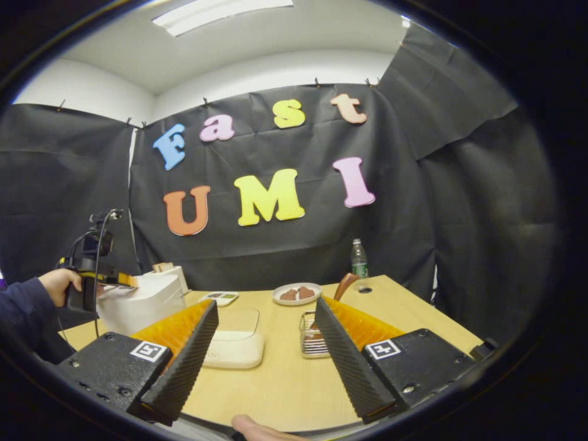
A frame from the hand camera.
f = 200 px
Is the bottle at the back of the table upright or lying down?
Standing upright
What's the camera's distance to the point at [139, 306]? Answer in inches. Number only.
11.8
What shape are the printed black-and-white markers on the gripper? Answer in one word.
Square
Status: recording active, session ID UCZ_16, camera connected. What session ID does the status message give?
The session ID is UCZ_16.
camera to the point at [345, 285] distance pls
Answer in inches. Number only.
15.8
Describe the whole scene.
A two-jawed gripper reaches over a light wooden table holding a plate, a bottle and some containers. Behind it, colourful letters spelling "Fast UMI" are fixed to a black curtain. At the left, a person's hand holds another black device.
